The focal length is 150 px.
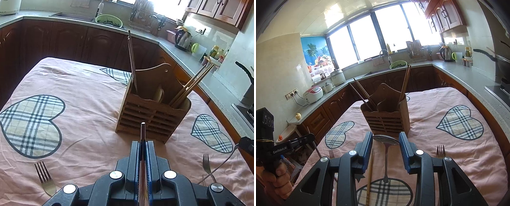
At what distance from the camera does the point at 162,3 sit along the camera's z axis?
6.662 feet

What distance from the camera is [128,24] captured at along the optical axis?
1883 mm

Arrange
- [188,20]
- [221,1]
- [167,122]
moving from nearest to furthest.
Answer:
[167,122]
[221,1]
[188,20]

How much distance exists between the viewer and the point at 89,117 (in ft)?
1.298

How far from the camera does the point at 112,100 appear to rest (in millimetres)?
491

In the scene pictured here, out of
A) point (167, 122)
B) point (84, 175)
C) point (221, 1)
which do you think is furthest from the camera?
point (221, 1)

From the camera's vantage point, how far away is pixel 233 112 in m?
0.626

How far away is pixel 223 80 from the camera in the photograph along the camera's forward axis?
1024 mm

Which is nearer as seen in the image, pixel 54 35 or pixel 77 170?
pixel 77 170

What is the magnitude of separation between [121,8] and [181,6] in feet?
3.107

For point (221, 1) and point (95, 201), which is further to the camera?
point (221, 1)

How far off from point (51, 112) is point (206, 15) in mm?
1712

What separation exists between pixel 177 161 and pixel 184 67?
847 mm

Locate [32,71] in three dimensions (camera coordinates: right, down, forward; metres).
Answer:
(-0.354, -0.117, 0.480)

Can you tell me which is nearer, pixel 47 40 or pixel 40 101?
pixel 40 101

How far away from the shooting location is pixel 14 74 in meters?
1.277

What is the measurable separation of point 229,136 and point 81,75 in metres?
0.653

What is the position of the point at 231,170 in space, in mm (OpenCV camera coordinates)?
(334, 219, 370)

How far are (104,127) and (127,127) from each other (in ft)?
0.193

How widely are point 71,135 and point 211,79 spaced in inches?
39.96

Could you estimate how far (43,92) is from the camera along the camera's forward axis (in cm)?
41.6

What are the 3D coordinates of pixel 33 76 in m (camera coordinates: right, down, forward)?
(-0.330, -0.092, 0.456)

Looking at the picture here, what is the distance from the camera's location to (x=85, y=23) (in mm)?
1274
